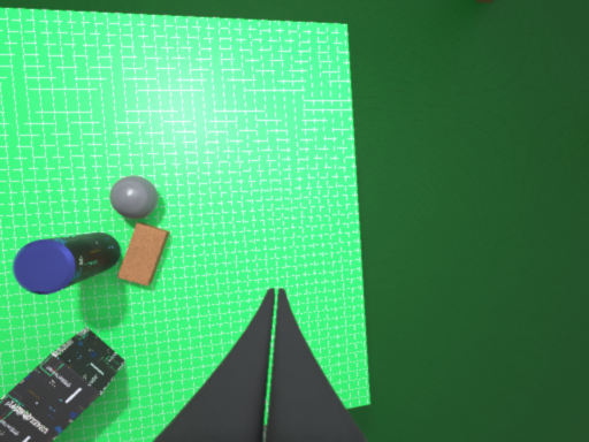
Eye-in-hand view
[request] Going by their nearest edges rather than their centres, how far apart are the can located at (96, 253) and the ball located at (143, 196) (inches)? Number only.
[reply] 1.3
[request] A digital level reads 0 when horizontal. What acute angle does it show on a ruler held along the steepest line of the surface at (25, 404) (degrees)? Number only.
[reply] 0
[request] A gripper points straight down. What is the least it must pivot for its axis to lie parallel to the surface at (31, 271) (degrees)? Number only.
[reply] 90
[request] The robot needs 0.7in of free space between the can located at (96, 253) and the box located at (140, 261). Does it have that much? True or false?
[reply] false
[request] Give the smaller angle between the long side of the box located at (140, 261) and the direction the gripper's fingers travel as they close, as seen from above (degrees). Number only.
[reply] 71
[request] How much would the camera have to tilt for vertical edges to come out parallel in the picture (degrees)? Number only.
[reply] 79
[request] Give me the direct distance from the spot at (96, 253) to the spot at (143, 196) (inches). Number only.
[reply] 3.3
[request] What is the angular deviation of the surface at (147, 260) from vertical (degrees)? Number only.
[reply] 89
